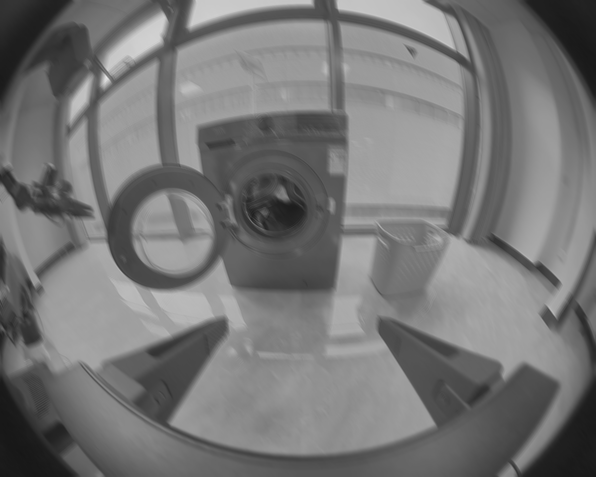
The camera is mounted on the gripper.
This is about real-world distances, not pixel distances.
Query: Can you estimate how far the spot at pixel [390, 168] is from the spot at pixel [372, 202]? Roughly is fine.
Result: Roughly 36 cm in a straight line.
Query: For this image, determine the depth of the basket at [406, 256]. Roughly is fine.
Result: Its depth is about 65 cm.
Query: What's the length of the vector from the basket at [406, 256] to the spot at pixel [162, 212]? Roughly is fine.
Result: Best guess: 98 cm.
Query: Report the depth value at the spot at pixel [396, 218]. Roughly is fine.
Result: It's about 151 cm away.
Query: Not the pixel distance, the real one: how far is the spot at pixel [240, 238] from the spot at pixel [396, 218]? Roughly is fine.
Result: I'd say 153 cm.
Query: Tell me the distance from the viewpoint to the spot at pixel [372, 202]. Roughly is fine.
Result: The spot at pixel [372, 202] sits about 142 cm away.
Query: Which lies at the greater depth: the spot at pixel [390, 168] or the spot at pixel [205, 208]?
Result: The spot at pixel [390, 168], it's more distant.
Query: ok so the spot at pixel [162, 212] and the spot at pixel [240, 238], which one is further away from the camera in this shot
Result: It's the spot at pixel [240, 238].
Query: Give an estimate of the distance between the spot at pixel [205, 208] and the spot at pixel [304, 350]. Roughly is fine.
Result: Just about 67 cm.
